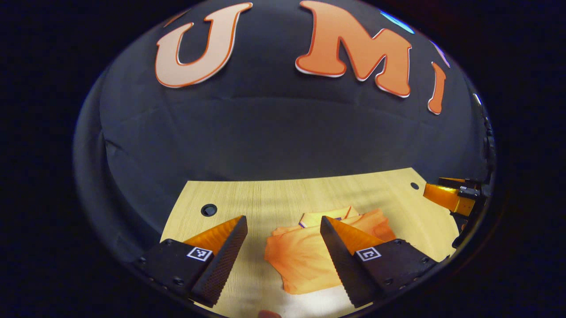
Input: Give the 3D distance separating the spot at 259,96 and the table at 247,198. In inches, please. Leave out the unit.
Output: 10.6
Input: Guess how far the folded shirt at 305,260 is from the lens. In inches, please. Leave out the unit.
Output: 7.4
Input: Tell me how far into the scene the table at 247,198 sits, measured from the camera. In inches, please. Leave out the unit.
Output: 13.2
